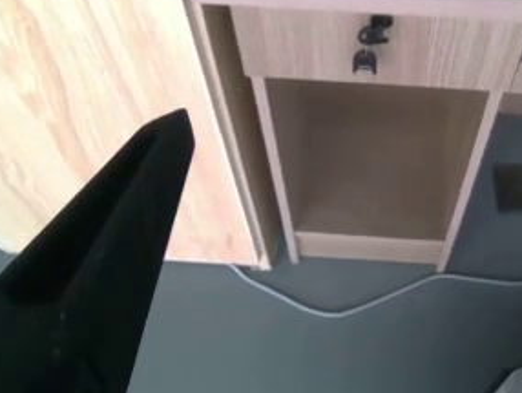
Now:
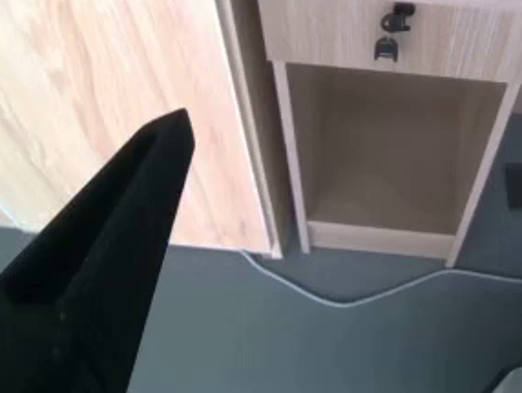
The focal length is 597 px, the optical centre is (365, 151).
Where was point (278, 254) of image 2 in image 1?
[266, 266]
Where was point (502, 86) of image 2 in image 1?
[485, 94]
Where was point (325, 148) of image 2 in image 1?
[311, 157]
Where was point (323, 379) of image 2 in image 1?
[316, 391]
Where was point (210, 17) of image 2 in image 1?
[184, 35]
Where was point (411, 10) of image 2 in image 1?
[389, 22]
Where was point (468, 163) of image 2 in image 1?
[454, 169]
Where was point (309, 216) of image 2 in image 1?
[296, 227]
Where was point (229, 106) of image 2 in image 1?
[207, 123]
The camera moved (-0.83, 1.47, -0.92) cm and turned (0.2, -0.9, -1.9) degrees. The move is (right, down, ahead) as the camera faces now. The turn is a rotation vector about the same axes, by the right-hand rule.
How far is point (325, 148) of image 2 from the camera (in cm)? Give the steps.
Match in image 1: (311, 157)
Lens distortion: small
Corrected for the turn = (311, 157) rotated by (-0.2, 0.9, 1.9) degrees = (320, 157)
Parallax in y = 157 - 148 = 9 px, too small to triangulate
Depth ≈ 93.2 cm
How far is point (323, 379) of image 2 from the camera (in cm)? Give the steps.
Match in image 1: (316, 391)
Lens distortion: small
Corrected for the turn = (316, 391) rotated by (-0.2, 0.9, 1.9) degrees = (317, 392)
Parallax in y = 392 - 379 = 13 px
Pixels from centre = 392 - 151 = 241 px
Depth = (focal length × move down - pixels from centre × move ahead) / parallax = (597 × 1.47 - 241 × (-0.92)) / 13 = (877.59 - (-221.72)) / 13 = 1099.31 / 13 = 84.6 cm
